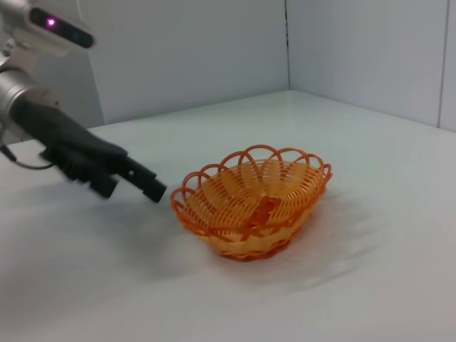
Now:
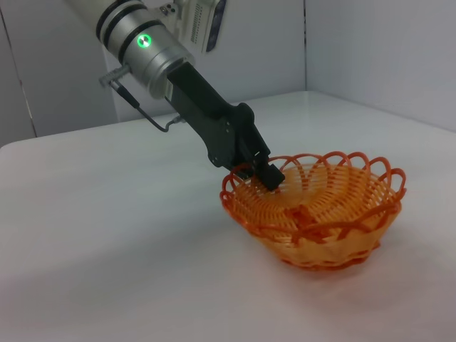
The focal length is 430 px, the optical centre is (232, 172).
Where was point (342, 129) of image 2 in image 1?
[323, 125]
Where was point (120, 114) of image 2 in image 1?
[106, 116]
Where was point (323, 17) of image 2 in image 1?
[302, 18]
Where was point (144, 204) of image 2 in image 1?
[134, 200]
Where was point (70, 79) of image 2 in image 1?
[54, 83]
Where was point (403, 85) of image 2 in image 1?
[380, 81]
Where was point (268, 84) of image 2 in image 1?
[252, 84]
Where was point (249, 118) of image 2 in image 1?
moved
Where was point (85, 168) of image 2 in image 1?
hidden
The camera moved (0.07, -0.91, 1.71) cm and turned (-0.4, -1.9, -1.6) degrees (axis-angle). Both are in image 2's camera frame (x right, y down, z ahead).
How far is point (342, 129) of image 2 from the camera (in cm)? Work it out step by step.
Same point in image 1: (323, 125)
Lens distortion: small
Without the rotation = (323, 125) rotated by (0.4, 1.9, 1.6) degrees = (339, 124)
Shift in y = 124 - 129 = -5 px, too small to triangulate
Depth ~ 64.9 cm
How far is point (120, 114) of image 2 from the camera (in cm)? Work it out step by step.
Same point in image 1: (106, 116)
Lens distortion: small
Without the rotation = (106, 116) rotated by (0.4, 1.9, 1.6) degrees = (123, 110)
Shift in y = 110 - 114 = -4 px, too small to triangulate
Depth ~ 82.5 cm
